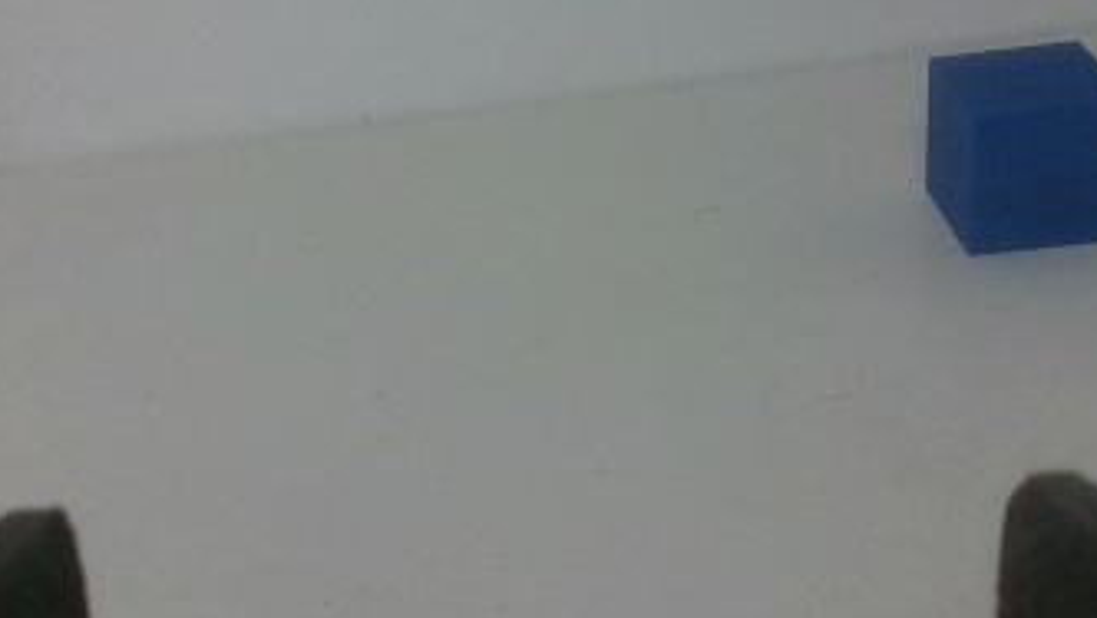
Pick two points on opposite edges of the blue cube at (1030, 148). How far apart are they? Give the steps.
Real span ≈ 6.9 cm
Endpoints: (1030, 47), (1030, 246)
Span in pixels = 246 - 47 = 199 px
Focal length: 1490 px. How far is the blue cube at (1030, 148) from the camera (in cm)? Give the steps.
Depth = focal length × real span / span in pixels = 1490 × 6.9 / 199 = 51.7 cm
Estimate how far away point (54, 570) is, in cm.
11.0
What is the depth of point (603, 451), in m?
0.431
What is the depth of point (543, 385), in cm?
46.6
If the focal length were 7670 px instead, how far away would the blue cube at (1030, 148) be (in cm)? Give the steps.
Depth = focal length × real span / span in pixels = 7670 × 6.9 / 199 = 265.9 cm
